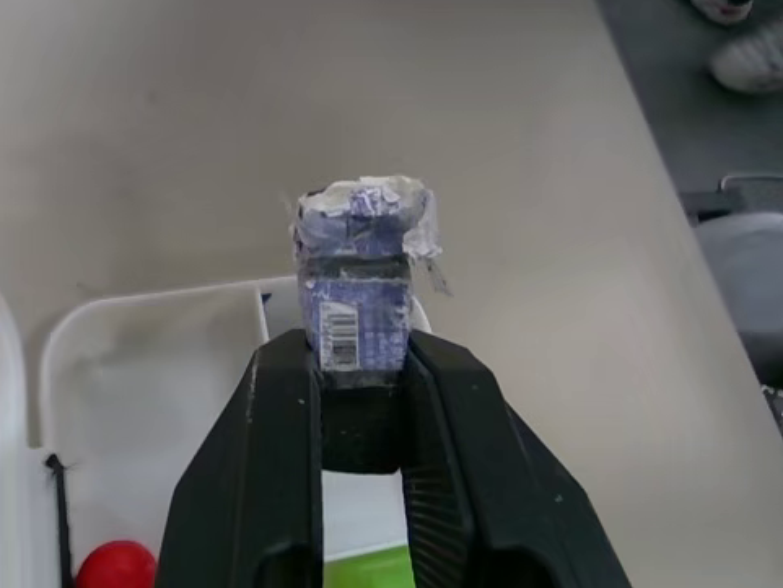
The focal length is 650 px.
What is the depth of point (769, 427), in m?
0.178
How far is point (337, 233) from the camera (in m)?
0.088
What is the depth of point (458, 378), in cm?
7.7
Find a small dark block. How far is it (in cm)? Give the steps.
Position in the image: (357, 298)
Opposite edges: (358, 180), (380, 381)
Size in pixels = sqrt((380 - 358)^2 + (381 - 180)^2) = 202 px
Actual size ≈ 2.8 cm
Distance = focal length * actual size / size in pixels = 650 * 2.8 / 202 = 9.0 cm
